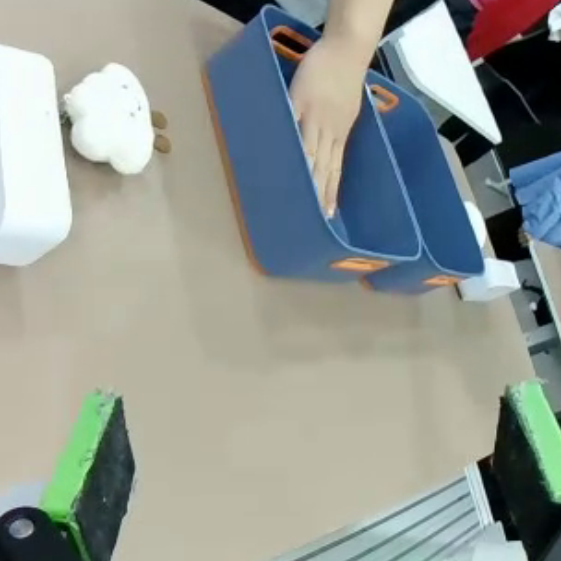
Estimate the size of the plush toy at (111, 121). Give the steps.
Physical span: about 8.4 cm
Opposite edges: (82, 81), (144, 167)
Apparent span = sqrt((144 - 82)^2 + (167 - 81)^2) = 106 px
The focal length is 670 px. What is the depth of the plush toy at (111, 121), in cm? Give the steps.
Distance from the camera = focal length * physical span / apparent span = 670 * 8.4 / 106 = 53.1 cm
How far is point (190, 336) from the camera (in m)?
0.528
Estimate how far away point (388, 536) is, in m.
0.884
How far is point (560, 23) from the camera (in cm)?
321.7
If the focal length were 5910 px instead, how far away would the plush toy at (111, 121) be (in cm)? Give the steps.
Distance from the camera = focal length * physical span / apparent span = 5910 * 8.4 / 106 = 468.3 cm
